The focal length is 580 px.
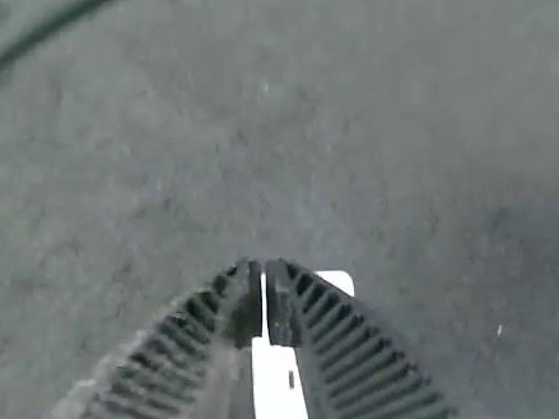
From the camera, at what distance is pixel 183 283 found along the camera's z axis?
0.189 m

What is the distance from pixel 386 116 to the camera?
0.241 m

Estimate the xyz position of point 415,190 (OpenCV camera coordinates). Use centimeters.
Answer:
(5.2, -0.7, 22.0)

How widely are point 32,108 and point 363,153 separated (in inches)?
5.02

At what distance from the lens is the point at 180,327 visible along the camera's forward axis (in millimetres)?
103

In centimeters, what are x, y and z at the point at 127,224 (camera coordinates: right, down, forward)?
(-5.1, 0.5, 19.9)

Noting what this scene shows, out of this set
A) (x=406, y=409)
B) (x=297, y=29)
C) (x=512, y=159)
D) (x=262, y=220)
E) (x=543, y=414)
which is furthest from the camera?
(x=297, y=29)

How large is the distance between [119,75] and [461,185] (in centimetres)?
14.4

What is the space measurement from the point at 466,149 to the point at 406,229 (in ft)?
0.168

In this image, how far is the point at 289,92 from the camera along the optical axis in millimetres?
243

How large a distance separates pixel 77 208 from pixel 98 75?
0.064 meters

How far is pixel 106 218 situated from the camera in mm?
200

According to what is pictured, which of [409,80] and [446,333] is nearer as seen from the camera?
[446,333]

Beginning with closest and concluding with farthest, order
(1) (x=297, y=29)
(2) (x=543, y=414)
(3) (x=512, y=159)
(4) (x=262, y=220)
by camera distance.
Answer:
1. (2) (x=543, y=414)
2. (4) (x=262, y=220)
3. (3) (x=512, y=159)
4. (1) (x=297, y=29)

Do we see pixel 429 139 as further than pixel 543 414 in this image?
Yes

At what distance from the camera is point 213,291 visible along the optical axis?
113 mm

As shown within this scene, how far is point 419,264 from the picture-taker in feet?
0.661

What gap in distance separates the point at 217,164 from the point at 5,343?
90 mm

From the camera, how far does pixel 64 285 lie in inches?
7.29

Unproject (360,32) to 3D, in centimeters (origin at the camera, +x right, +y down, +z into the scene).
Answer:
(3.8, -8.4, 27.0)

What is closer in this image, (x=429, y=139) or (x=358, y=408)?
(x=358, y=408)

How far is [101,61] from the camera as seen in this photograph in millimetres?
241

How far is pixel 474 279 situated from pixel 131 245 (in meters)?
0.118
